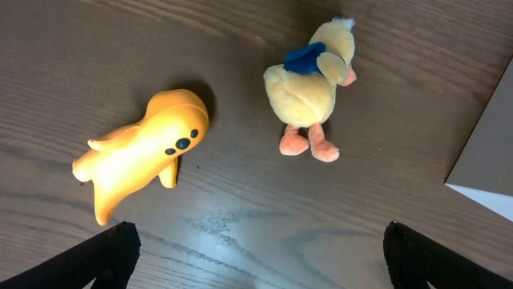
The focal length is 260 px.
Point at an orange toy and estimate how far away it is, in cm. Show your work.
Pixel: (134, 155)
Edge pixels: (94, 189), (206, 112)
Size in the image = √((206 - 94)² + (189 - 112)²) = 136 px
True size ≈ 12.8 cm
Distance = focal length × true size / size in the image = 260 × 12.8 / 136 = 24.5 cm
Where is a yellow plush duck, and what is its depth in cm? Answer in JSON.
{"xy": [301, 80], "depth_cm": 24.4}
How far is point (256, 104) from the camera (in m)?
0.304
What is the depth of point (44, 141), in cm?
30.1
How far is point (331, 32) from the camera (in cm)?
25.5
